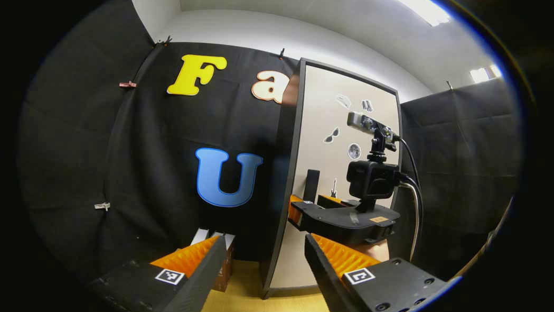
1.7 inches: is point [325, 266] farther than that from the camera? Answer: Yes.
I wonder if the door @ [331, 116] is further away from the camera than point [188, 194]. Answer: No.
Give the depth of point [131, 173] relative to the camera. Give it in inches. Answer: 23.5 inches.
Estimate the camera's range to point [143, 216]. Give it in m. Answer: 0.593 metres.
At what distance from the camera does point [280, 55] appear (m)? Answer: 0.925 metres.
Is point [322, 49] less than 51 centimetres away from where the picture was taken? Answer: No.
